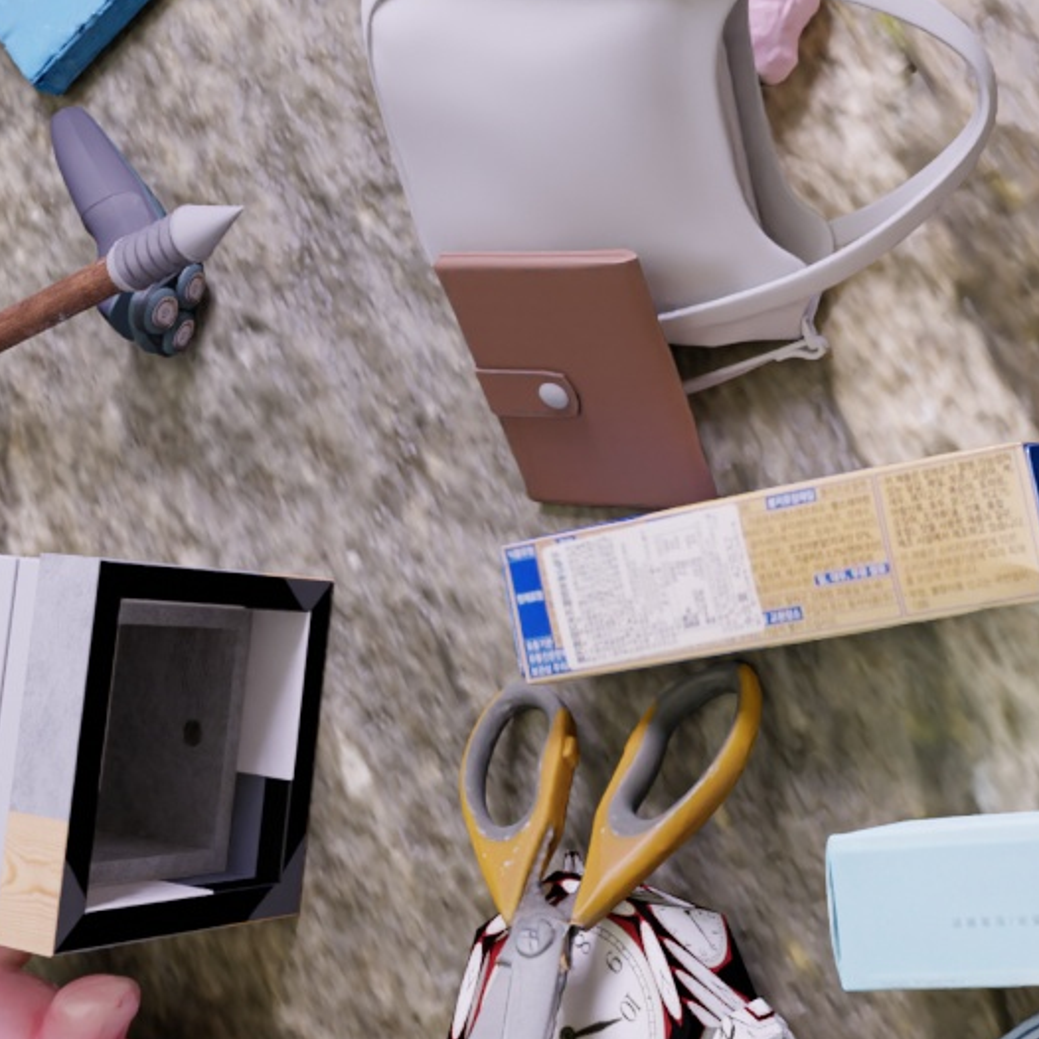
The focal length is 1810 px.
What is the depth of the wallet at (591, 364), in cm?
68.5
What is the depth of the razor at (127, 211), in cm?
85.4
